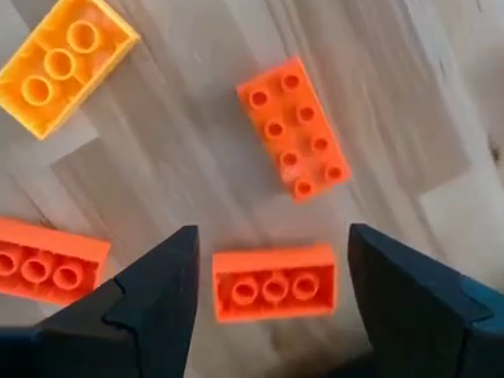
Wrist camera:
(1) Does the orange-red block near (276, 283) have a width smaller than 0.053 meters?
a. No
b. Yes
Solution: b. Yes
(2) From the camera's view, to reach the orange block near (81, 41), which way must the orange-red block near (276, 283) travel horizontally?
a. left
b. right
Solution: a. left
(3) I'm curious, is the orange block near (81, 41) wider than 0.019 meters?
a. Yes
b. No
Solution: a. Yes
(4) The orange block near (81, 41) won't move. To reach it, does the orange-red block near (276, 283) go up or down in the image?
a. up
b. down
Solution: a. up
